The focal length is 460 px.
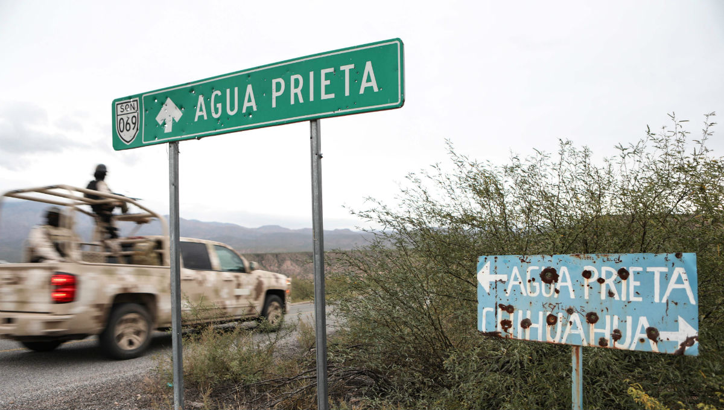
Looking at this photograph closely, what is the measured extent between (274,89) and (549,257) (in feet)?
6.51

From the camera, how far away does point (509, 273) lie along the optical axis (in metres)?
2.56

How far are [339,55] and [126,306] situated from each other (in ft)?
16.9

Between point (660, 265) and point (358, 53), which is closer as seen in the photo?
point (660, 265)

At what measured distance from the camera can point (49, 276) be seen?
5.46m

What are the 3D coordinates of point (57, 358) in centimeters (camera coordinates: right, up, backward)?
(-423, -212, -639)

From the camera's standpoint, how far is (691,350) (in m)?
2.08

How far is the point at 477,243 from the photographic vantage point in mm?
3883

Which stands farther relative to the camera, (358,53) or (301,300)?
(301,300)

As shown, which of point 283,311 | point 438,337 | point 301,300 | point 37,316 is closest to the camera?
point 438,337

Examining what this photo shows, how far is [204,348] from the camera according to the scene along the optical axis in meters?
5.01

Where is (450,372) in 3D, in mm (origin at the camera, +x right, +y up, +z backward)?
(694, -1318, -3625)

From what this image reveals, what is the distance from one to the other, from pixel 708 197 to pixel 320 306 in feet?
8.76

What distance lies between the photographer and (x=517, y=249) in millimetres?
3689

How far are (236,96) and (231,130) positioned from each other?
0.24 m

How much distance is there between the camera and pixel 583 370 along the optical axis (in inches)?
117

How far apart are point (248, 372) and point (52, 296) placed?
8.81 feet

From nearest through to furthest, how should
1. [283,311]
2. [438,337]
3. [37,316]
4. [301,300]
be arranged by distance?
[438,337], [37,316], [283,311], [301,300]

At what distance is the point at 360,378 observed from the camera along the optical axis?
4.39m

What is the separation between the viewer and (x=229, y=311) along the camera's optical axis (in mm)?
7977

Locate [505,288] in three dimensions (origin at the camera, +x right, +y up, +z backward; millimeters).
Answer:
(799, -462, -2562)

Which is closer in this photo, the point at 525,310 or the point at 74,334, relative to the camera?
the point at 525,310

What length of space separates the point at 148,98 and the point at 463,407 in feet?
10.8
